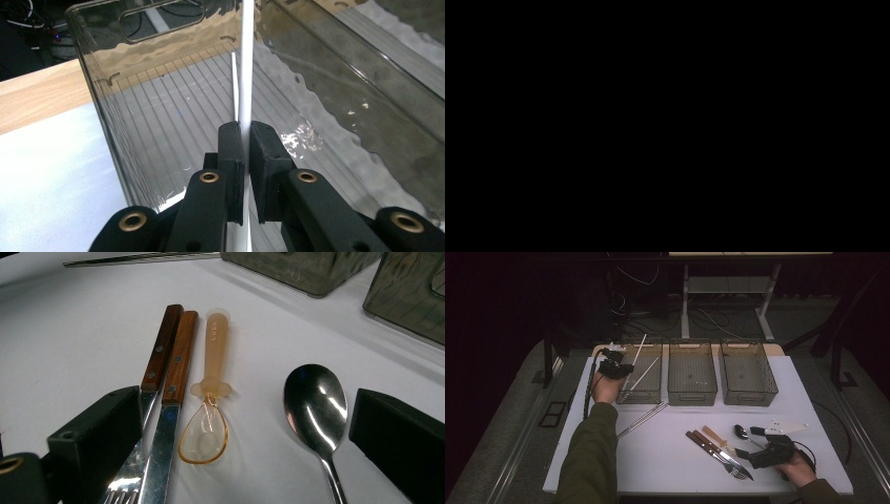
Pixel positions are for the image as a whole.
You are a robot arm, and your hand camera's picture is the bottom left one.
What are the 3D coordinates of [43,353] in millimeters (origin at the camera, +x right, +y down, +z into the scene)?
(-171, -24, 216)

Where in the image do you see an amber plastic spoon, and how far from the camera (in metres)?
(210, 382), 0.149 metres

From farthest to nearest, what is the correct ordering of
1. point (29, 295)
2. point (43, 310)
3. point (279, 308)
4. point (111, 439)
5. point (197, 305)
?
point (29, 295) → point (43, 310) → point (197, 305) → point (279, 308) → point (111, 439)

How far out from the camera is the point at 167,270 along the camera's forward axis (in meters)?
0.288

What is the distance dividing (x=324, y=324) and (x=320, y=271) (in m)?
0.047

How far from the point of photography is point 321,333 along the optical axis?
0.177 meters

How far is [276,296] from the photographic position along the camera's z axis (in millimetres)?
216

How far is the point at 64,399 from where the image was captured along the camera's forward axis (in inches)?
6.83

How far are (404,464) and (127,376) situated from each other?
17.2 cm

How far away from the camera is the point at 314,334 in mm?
177

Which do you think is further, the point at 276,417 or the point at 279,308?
the point at 279,308

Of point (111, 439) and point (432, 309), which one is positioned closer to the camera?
point (111, 439)

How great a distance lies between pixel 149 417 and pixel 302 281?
0.176m

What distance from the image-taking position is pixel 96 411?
0.227 ft

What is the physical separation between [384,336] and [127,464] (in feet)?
0.630

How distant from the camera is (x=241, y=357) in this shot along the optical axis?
173mm

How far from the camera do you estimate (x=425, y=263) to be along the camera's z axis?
0.137 metres

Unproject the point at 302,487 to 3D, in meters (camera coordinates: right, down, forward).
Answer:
(0.039, 0.053, 0.110)

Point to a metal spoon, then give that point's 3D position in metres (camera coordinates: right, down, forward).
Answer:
[314, 402], at (0.051, 0.014, 0.125)
